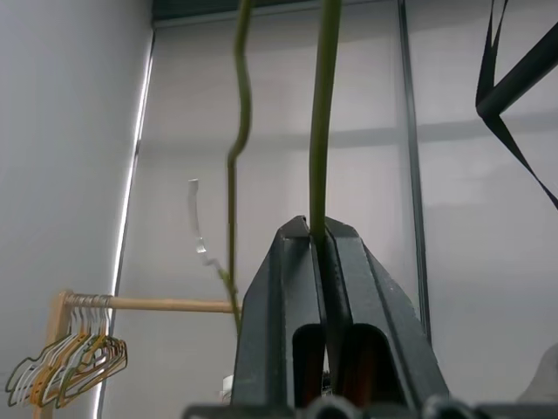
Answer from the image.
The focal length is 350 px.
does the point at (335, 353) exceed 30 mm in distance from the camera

Yes

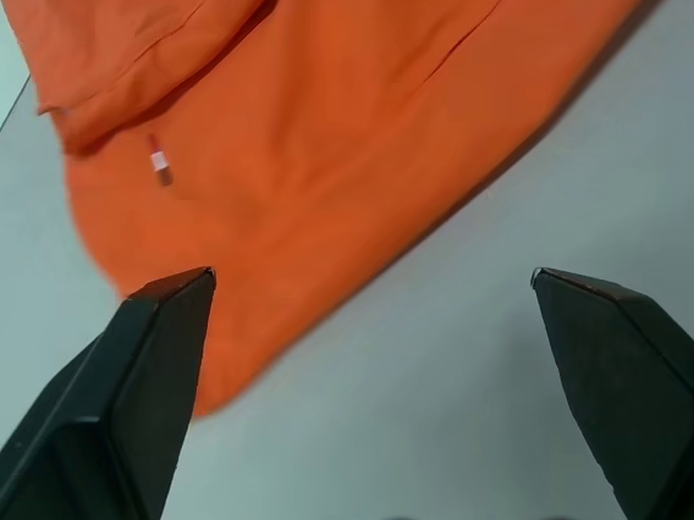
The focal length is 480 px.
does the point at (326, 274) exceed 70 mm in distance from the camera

Yes

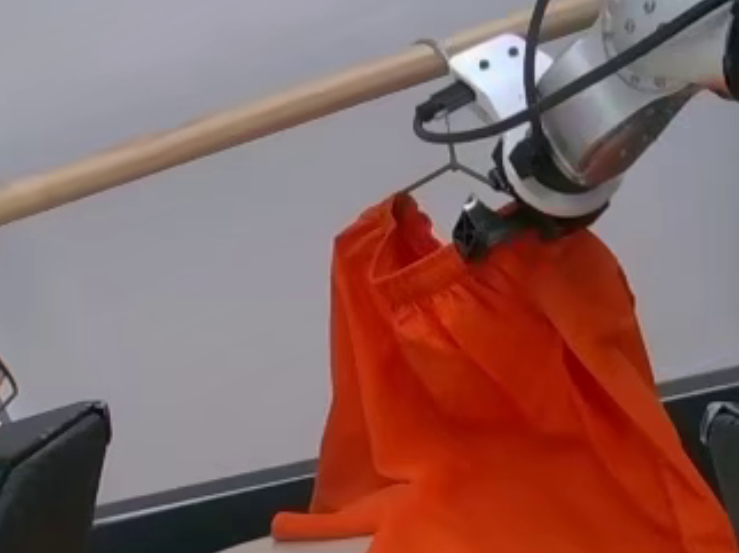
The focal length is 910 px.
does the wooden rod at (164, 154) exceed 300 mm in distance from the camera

Yes

